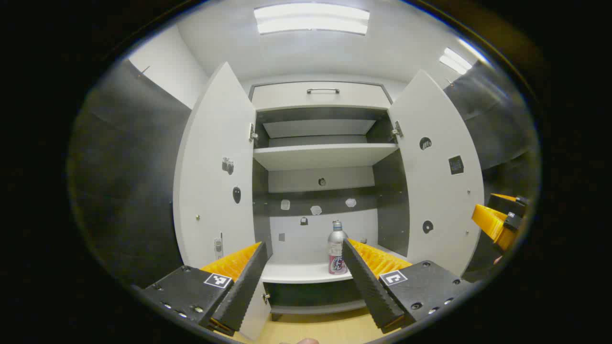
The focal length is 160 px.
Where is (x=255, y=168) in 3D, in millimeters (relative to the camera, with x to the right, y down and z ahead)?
(-161, -21, 470)

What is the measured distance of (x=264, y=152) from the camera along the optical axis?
1.404 ft

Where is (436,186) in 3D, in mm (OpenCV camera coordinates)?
(308, 32, 261)

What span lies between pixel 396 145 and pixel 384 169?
5.64 inches

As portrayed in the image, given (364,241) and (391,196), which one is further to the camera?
(364,241)

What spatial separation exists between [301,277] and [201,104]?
0.520 m

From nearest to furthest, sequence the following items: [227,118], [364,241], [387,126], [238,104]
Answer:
[227,118], [238,104], [387,126], [364,241]

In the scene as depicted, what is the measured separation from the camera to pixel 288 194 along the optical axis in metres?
0.624

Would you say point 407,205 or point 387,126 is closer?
point 407,205

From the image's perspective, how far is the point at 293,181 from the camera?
63.8cm

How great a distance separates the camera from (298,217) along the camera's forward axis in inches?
23.75

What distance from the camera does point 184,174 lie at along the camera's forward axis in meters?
0.142

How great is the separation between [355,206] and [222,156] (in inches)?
21.64

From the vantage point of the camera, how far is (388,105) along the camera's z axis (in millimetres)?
453

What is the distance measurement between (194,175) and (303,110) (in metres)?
0.413

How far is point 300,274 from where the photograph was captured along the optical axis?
376 millimetres

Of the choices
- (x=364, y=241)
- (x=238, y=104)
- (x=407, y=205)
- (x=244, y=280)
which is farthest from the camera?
(x=364, y=241)

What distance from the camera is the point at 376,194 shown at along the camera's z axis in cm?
62.0

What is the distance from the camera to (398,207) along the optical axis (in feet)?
1.446

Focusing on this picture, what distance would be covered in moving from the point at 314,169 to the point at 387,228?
16.31 inches

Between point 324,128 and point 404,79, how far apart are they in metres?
1.858

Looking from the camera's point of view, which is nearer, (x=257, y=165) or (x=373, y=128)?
(x=257, y=165)

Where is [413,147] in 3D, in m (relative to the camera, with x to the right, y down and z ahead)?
(0.305, -0.086, 0.348)
